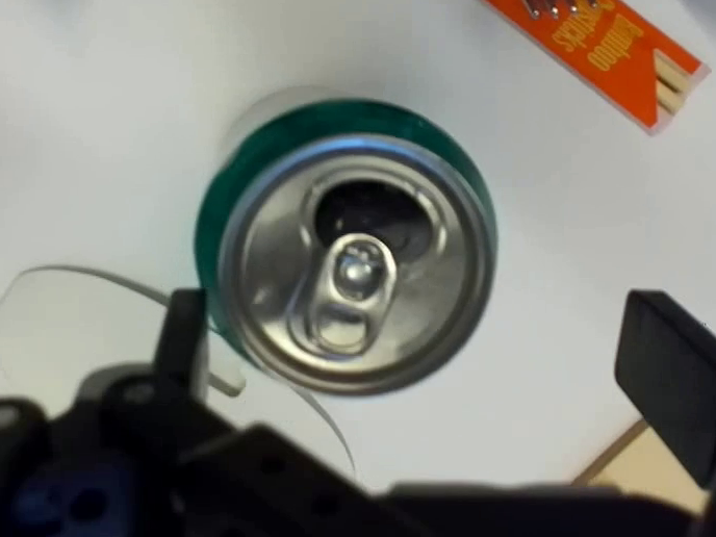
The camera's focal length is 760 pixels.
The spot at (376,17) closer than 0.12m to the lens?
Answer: no
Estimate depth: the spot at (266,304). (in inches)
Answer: 7.9in
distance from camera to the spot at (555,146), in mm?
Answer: 282mm
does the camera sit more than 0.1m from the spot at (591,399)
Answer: yes
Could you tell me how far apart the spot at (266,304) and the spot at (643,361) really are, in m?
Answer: 0.091m
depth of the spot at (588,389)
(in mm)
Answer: 312mm
